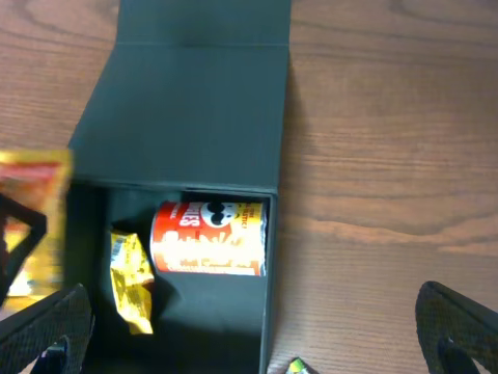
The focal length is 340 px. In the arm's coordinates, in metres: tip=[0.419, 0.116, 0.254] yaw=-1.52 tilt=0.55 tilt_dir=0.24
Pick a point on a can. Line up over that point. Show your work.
Can: at (208, 234)
Spot straight below the gripper: (273, 251)
Error right in the picture ~ -0.057 m
Error up in the picture ~ 0.014 m
Picture right, in the arm's axes = (cos(yaw), sin(yaw)) = (cos(-1.52), sin(-1.52)) = (0.051, -0.999)
Picture up, in the arm's axes = (-sin(yaw), cos(yaw)) = (0.999, 0.051)
Move = error right * picture right + error up * picture up = -0.057 * (0.051, -0.999) + 0.014 * (0.999, 0.051) = (0.011, 0.058) m
Target = tip + move = (0.419, 0.116) + (0.011, 0.058) = (0.430, 0.174) m
Distance to move = sqrt(0.011**2 + 0.058**2) = 0.059 m
Lined up before moving (within 0.02 m)? 0.059 >= 0.02, so no
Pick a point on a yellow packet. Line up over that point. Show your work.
Yellow packet: at (132, 278)
Spot straight below the gripper: (273, 251)
Error right in the picture ~ -0.146 m
Error up in the picture ~ -0.035 m
Picture right, in the arm's axes = (cos(yaw), sin(yaw)) = (cos(-1.52), sin(-1.52)) = (0.051, -0.999)
Picture up, in the arm's axes = (-sin(yaw), cos(yaw)) = (0.999, 0.051)
Move = error right * picture right + error up * picture up = -0.146 * (0.051, -0.999) + (-0.035) * (0.999, 0.051) = (-0.042, 0.144) m
Target = tip + move = (0.419, 0.116) + (-0.042, 0.144) = (0.377, 0.260) m
Distance to move = sqrt((-0.042)**2 + 0.144**2) = 0.150 m
Lined up before moving (within 0.02 m)? 0.150 >= 0.02, so no
